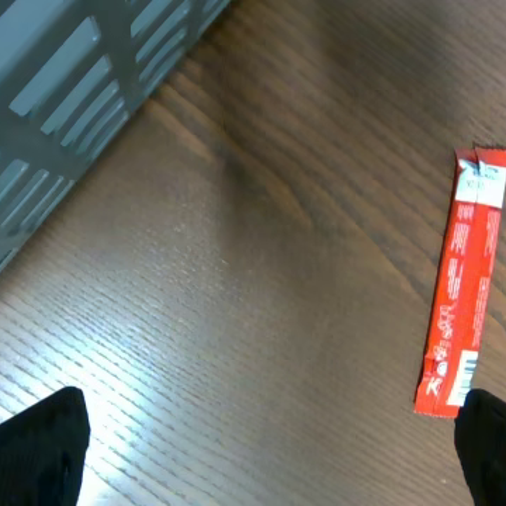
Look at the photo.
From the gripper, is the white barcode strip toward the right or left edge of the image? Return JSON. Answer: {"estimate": "right"}
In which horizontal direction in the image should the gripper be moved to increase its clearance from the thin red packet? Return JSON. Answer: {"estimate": "left"}
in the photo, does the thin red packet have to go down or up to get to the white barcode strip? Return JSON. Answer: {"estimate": "down"}
